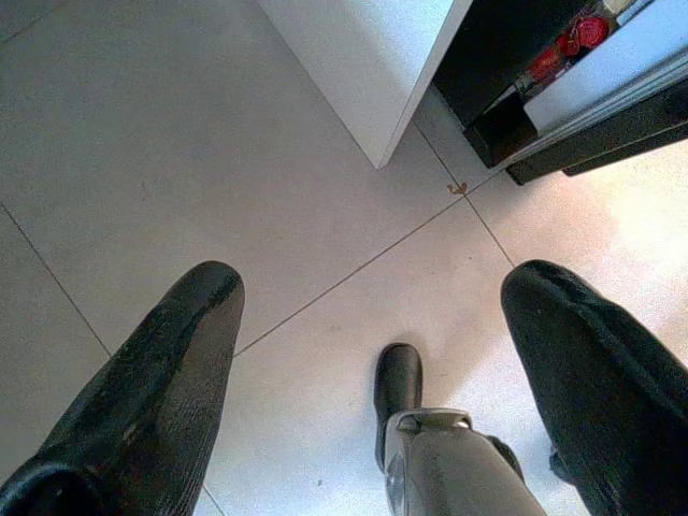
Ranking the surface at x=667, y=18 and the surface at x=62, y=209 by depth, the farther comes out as the surface at x=62, y=209.
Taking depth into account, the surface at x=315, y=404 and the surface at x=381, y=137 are 38.1 cm apart.
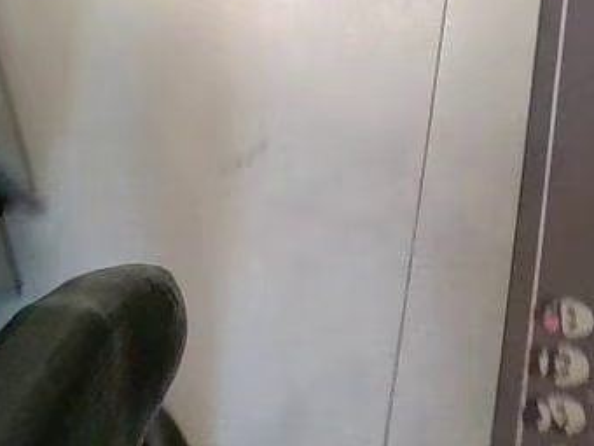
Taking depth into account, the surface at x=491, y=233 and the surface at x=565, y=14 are 22.5 cm apart.
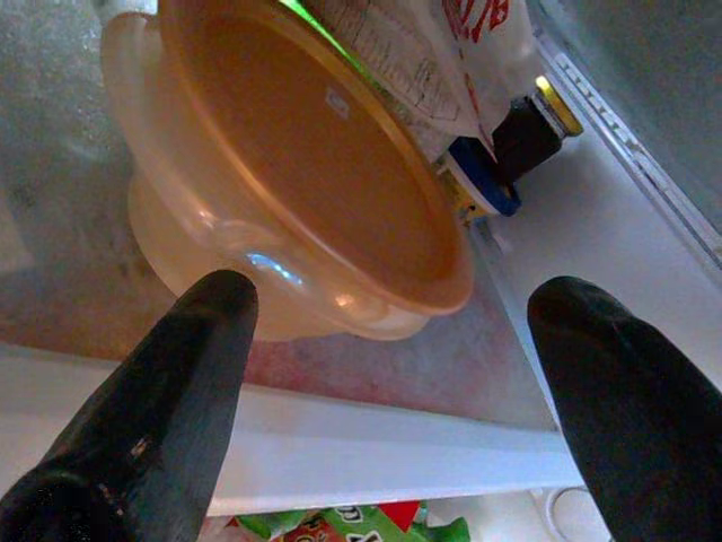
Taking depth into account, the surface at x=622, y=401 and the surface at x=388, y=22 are 23.2 cm apart.
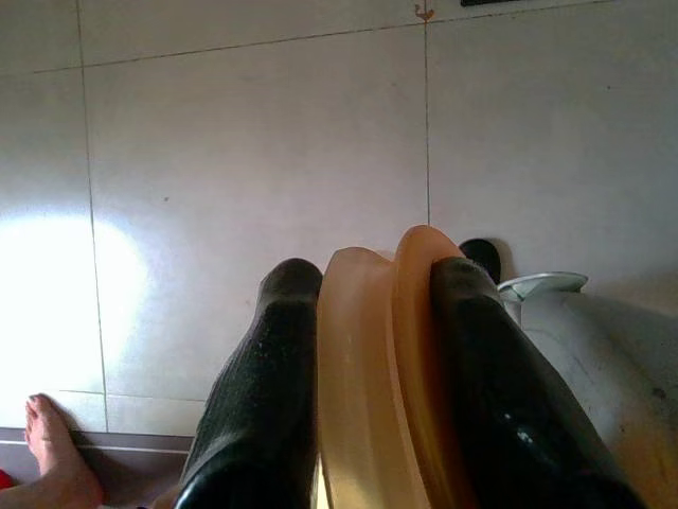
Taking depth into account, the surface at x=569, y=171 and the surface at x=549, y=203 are 5.0 cm apart.
